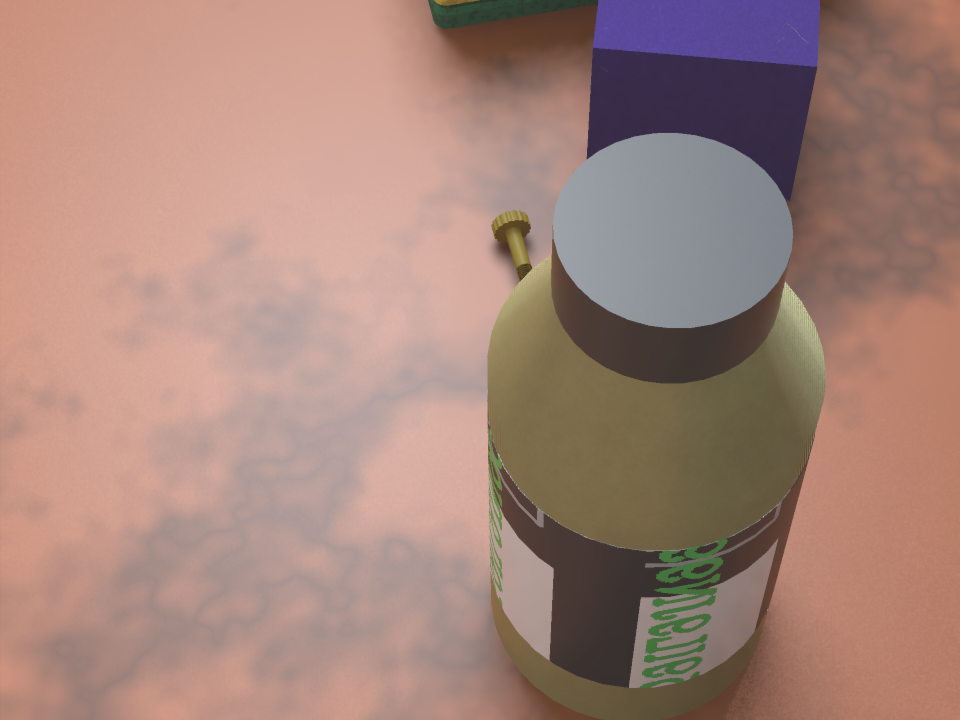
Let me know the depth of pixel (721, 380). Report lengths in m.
0.255
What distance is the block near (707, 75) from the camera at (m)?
0.355
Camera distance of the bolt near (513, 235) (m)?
0.373
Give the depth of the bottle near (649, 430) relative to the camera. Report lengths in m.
0.258
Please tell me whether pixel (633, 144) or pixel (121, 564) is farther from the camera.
pixel (121, 564)
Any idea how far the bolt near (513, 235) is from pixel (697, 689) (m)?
0.097
